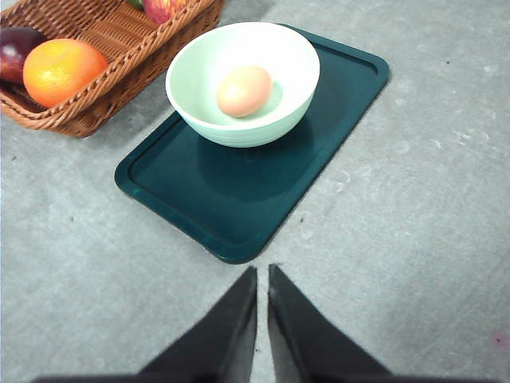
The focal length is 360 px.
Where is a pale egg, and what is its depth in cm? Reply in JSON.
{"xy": [245, 89], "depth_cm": 33.2}
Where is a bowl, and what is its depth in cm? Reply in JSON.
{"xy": [269, 45], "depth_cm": 34.7}
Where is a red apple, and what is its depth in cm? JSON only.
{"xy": [160, 11], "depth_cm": 38.8}
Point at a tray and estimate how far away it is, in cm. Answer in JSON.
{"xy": [229, 197], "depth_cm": 31.5}
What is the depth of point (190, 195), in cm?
32.0
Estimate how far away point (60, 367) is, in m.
0.259
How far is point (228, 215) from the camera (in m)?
0.305
